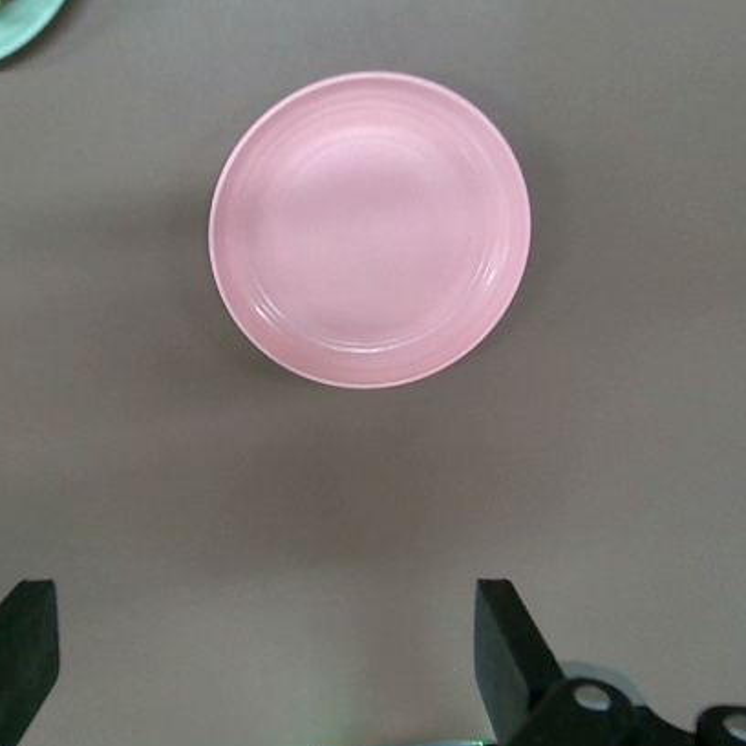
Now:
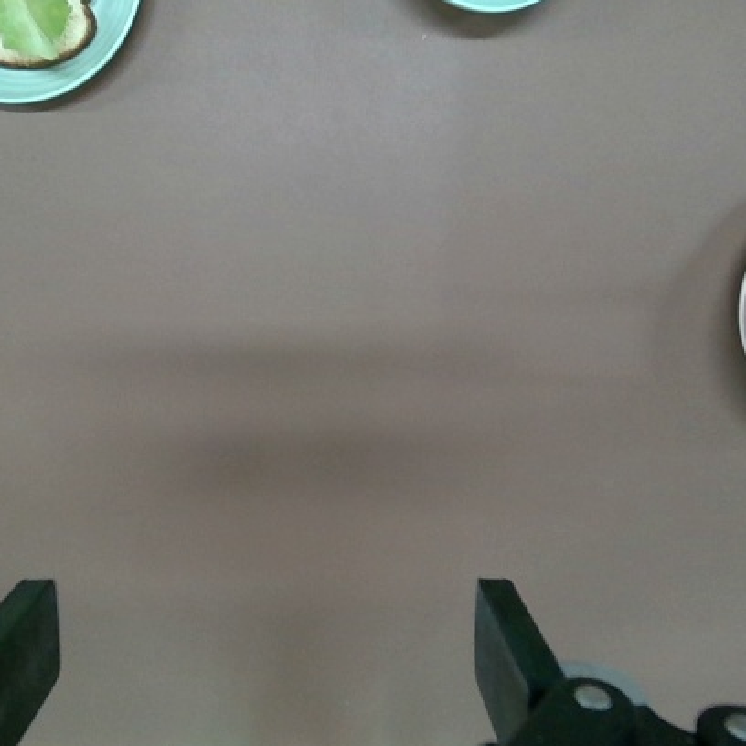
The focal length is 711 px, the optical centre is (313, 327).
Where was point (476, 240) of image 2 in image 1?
[559, 154]
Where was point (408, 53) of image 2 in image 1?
out of view
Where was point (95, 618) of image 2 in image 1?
[175, 629]
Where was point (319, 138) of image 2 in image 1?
[351, 54]
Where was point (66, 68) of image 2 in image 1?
[14, 12]
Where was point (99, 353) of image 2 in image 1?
[125, 356]
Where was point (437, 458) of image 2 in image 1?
[531, 411]
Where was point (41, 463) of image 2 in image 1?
[82, 484]
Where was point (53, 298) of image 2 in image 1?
[58, 302]
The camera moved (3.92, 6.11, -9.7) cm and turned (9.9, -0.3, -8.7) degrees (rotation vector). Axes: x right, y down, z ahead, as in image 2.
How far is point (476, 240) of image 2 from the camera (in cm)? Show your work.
In image 1: (559, 154)
Lens distortion: small
Corrected for the turn = (559, 154) rotated by (-9.9, 0.3, 8.7) degrees = (571, 318)
Parallax in x = 571 - 476 = 95 px
Pixels from centre = 571 - 313 = 258 px
Depth = (focal length * move right - pixels from centre * move ahead) / parallax = (711 * 3.92 - 258 * (-9.7)) / 95 = (2787.12 - (-2502.6)) / 95 = 5289.72 / 95 = 55.7 cm
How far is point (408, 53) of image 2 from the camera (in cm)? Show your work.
In image 1: out of view, so can't triangulate
Estimated depth ~ 52.4 cm
